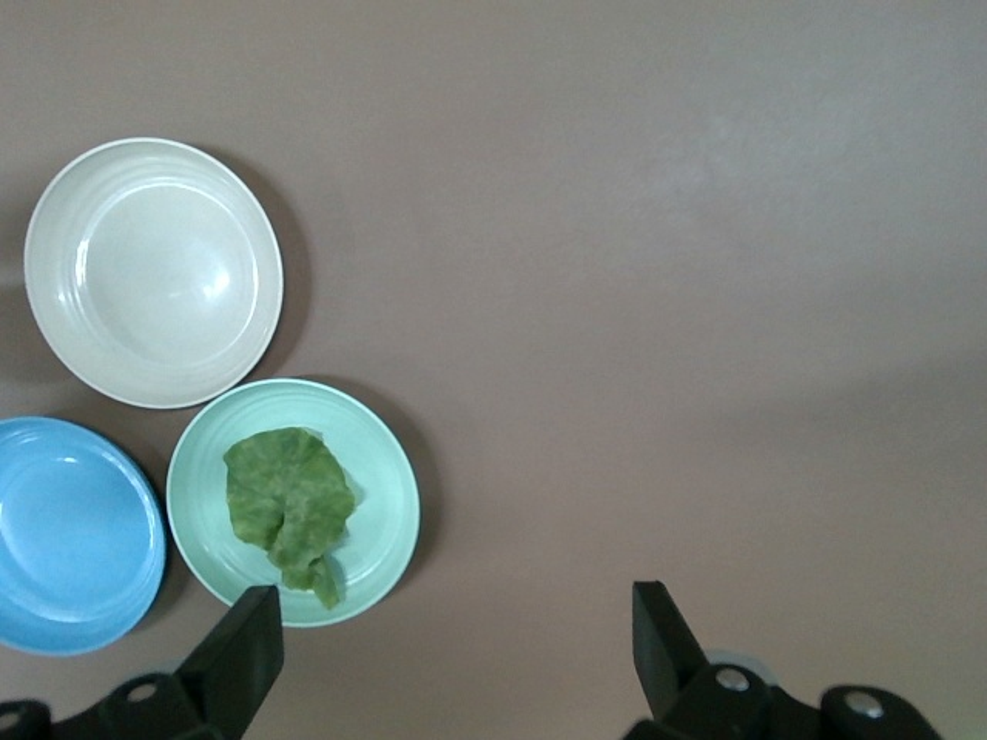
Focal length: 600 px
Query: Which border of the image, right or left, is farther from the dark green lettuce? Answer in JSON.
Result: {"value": "right"}
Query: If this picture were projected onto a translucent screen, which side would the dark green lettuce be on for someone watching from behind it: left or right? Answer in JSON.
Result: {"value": "right"}
